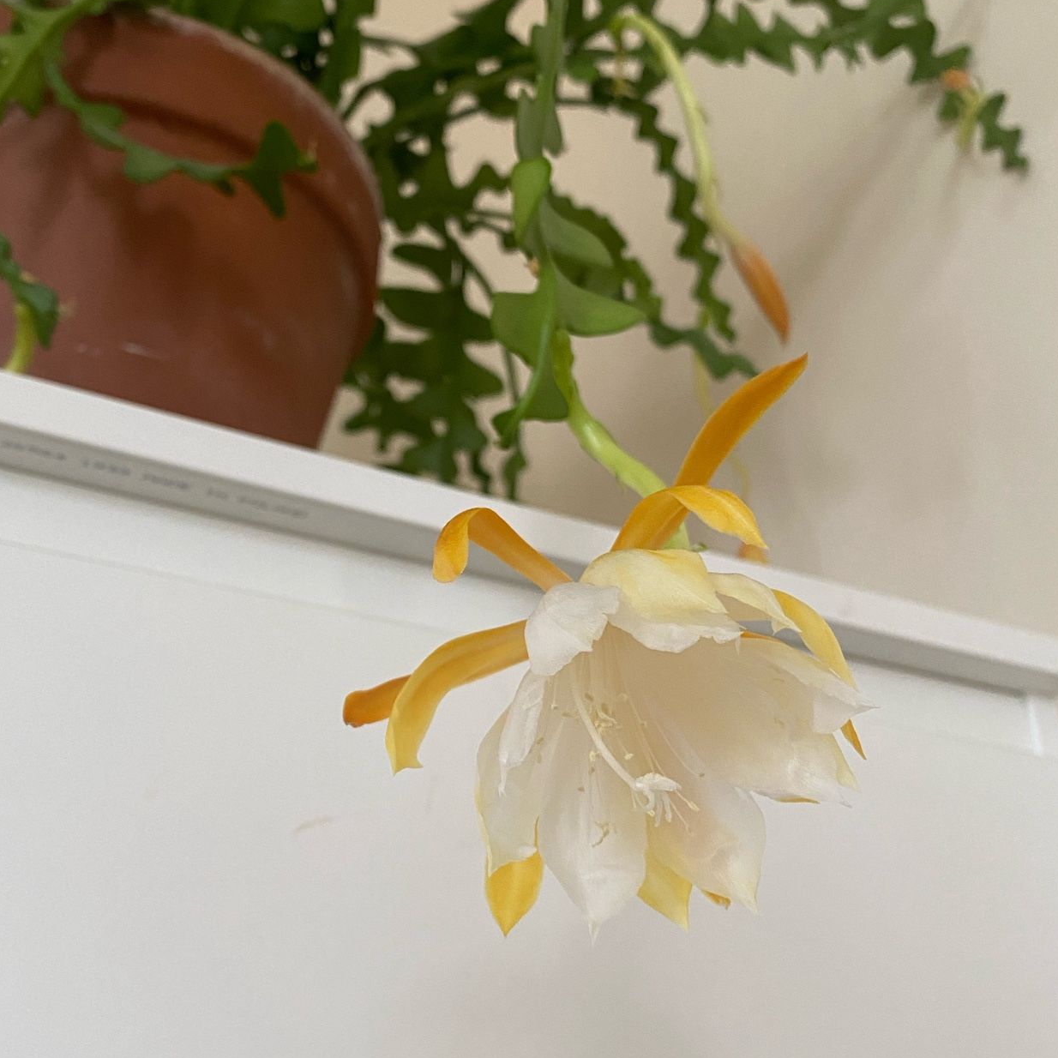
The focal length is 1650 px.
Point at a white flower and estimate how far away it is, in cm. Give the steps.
Position in the image: (636, 705)
Edges: (507, 926), (801, 360)
Size in the image = sqrt((801 - 507)^2 + (926 - 360)^2) = 638 px
Physical size: about 13.0 cm
Distance = focal length * physical size / size in the image = 1650 * 13.0 / 638 = 33.6 cm
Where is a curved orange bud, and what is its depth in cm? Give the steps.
Position in the image: (761, 285)
Edges: (737, 240), (787, 338)
Size in the image = sqrt((787 - 737)^2 + (338 - 240)^2) = 110 px
Physical size: about 3.8 cm
Distance = focal length * physical size / size in the image = 1650 * 3.8 / 110 = 57.0 cm
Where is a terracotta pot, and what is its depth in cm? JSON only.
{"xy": [115, 237], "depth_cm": 49.9}
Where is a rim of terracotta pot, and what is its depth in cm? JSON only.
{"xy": [91, 70], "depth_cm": 51.0}
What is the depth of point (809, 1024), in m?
0.445
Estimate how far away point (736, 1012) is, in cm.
43.7
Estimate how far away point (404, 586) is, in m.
0.461
